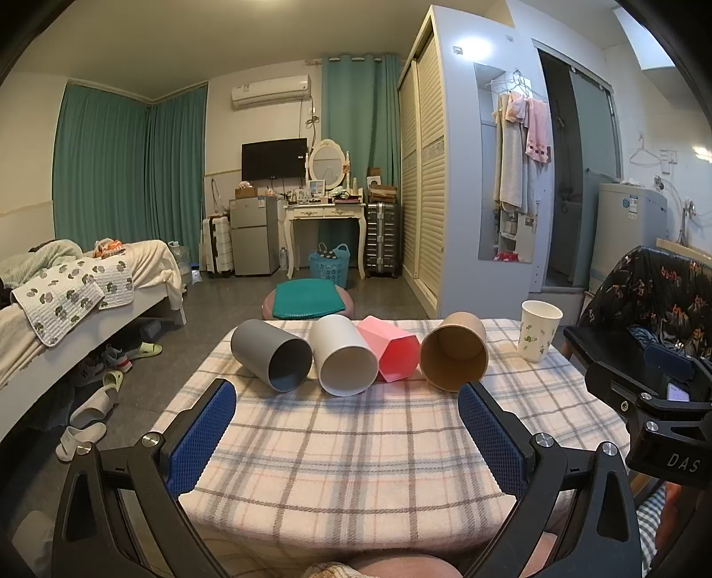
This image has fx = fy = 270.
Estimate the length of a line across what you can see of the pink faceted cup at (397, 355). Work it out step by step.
Real span ≈ 8.8 cm
Edge pixels: (380, 319), (408, 377)
Apparent span = √((408 − 380)² + (377 − 319)²) = 64 px
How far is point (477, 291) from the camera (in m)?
1.435
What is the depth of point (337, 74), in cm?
218.8
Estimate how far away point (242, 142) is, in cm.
253.9
